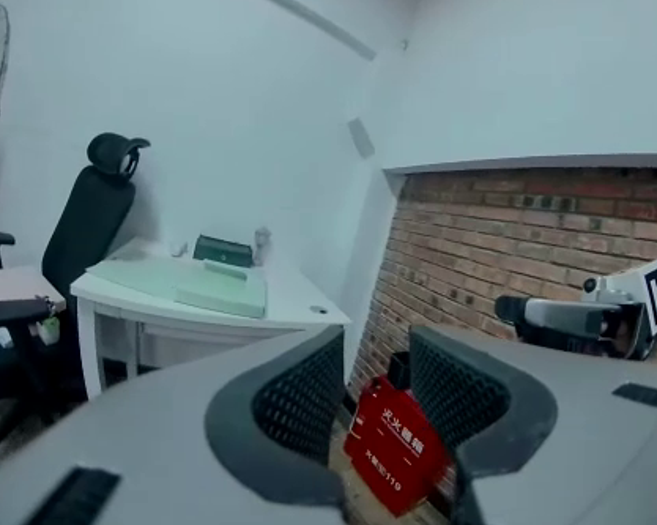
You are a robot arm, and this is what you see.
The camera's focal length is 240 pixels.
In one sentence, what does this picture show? It shows an office-like room seen past a robot gripper, with a white desk, a black chair, a brick wall section and a red box marked with the number 119.
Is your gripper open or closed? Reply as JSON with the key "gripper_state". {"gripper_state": "open"}
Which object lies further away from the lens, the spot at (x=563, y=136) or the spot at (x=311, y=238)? the spot at (x=311, y=238)
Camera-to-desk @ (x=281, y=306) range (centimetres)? 78.5cm
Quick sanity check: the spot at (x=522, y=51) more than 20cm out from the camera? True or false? true
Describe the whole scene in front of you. You are looking into a tilted view of an indoor room with pale walls, a brick section on the right, and a white desk with a green box-like item and a pale green item on it. A black office chair with a headrest stands to the left of the desk, and a red box with white Chinese writing sits low down against the bricks. Your two dark, textured gripper fingers are in the foreground, and part of a white and black device shows at the right edge.
